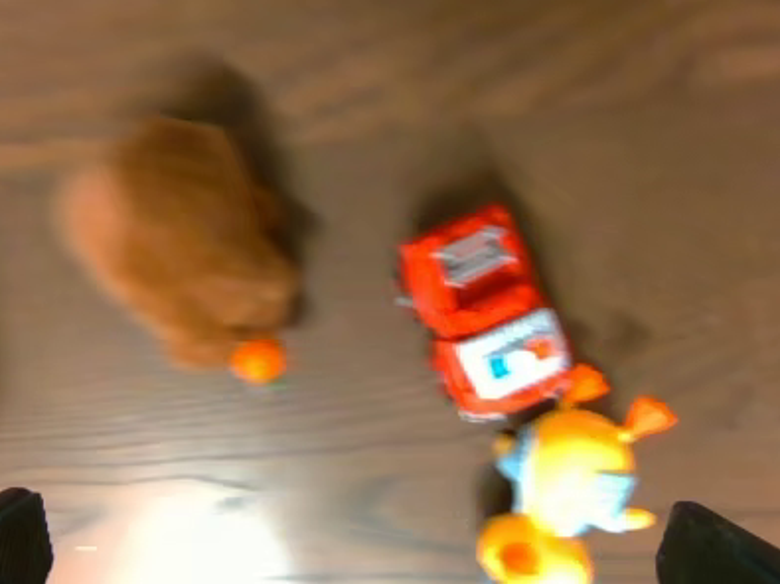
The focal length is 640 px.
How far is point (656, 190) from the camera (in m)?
0.326
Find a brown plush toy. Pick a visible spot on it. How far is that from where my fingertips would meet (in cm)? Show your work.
Where the fingertips would meet: at (342, 548), depth ≈ 9.5 cm
Brown plush toy: at (172, 223), depth ≈ 25.2 cm
Forward = object depth − fingertip depth = 25.2 − 9.5 = 15.7 cm
Right of the fingertips ≈ -6.7 cm
Down from the fingertips ≈ -7.0 cm
Distance = √(forward² + right² + down²) = √(15.7² + (-6.7)² + (-7.0)²) = 18.4 cm
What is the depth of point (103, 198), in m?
0.250
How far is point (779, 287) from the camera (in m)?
0.327
